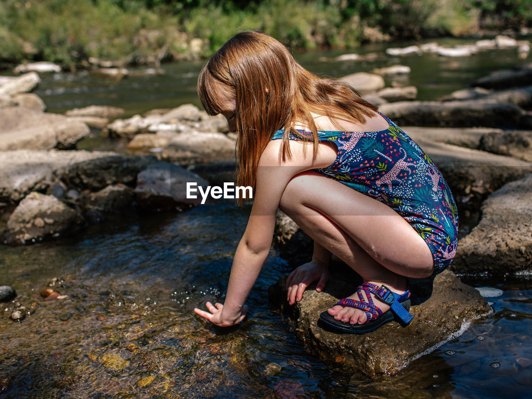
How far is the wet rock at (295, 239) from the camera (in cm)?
260.2
